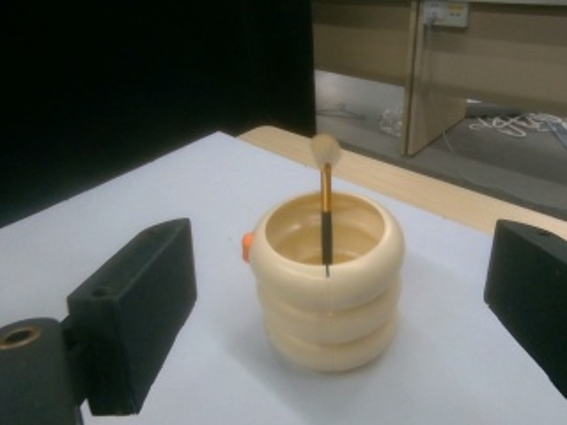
estimated depth of the spot at pixel column 112, row 367 ... 67 mm
the cup at column 328, row 285 range from camera ... 219 mm
estimated 3D distance, the cup at column 328, row 285 to the spot at pixel column 252, row 293 ... 143 mm
farther item, the spot at pixel column 470, row 147 vs the spot at pixel column 252, row 293 ... the spot at pixel column 470, row 147
the spot at pixel column 256, row 271 depth ... 248 mm
